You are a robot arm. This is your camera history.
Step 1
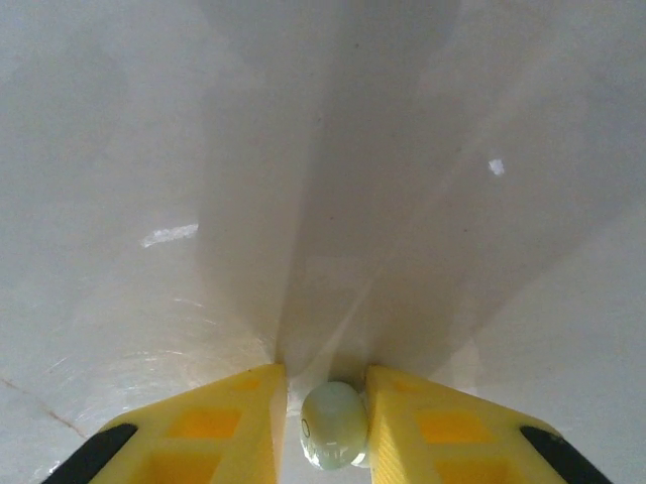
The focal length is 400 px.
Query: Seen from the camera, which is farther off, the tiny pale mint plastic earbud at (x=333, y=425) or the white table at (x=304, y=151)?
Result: The tiny pale mint plastic earbud
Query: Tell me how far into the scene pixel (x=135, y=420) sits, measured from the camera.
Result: ~6.5 centimetres
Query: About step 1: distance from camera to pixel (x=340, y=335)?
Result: ~8.3 centimetres
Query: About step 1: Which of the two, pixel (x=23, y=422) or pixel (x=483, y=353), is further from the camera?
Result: Pixel (x=23, y=422)
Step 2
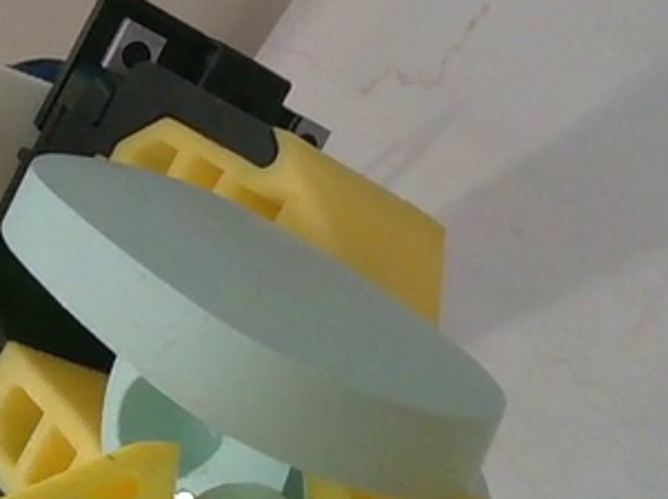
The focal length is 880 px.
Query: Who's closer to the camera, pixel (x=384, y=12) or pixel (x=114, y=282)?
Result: Pixel (x=114, y=282)
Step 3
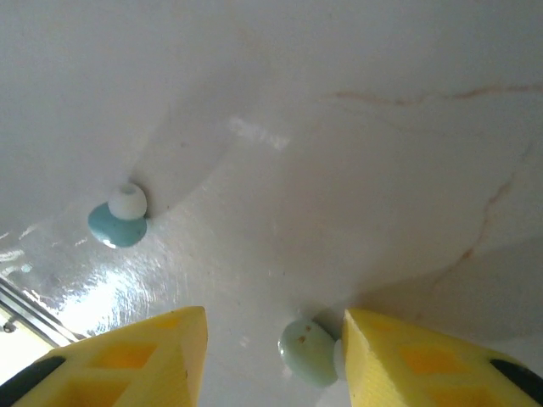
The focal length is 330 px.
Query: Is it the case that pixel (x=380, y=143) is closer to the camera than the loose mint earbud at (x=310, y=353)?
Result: Yep
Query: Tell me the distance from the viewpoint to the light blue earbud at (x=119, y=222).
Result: ~11.2 centimetres
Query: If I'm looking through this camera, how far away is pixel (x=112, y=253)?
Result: ~14.7 centimetres
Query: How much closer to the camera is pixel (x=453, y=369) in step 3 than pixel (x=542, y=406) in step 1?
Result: 3.1 centimetres
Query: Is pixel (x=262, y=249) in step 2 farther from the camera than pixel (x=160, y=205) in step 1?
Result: Yep
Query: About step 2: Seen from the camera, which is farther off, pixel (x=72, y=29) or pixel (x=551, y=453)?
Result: Pixel (x=72, y=29)
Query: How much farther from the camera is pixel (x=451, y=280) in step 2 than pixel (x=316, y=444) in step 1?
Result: 39.2 centimetres
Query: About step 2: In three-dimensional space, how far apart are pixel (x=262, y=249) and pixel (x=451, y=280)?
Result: ~39.3 centimetres
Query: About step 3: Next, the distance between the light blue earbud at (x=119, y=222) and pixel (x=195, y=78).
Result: ~5.8 centimetres
